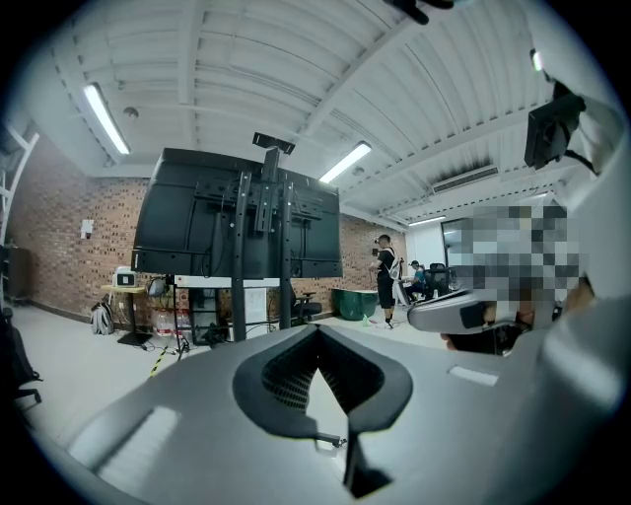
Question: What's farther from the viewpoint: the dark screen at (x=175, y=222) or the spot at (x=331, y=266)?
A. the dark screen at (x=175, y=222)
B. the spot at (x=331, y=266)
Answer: B. the spot at (x=331, y=266)

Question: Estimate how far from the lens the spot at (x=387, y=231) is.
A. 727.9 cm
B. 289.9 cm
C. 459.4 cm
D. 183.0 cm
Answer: C. 459.4 cm

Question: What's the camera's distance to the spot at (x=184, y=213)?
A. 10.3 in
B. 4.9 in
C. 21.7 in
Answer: C. 21.7 in

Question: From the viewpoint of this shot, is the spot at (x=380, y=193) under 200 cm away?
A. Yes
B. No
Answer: B. No

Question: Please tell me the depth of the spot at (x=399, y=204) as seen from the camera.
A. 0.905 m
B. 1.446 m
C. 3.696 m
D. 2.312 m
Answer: C. 3.696 m

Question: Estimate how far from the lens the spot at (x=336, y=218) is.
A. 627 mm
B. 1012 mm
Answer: B. 1012 mm

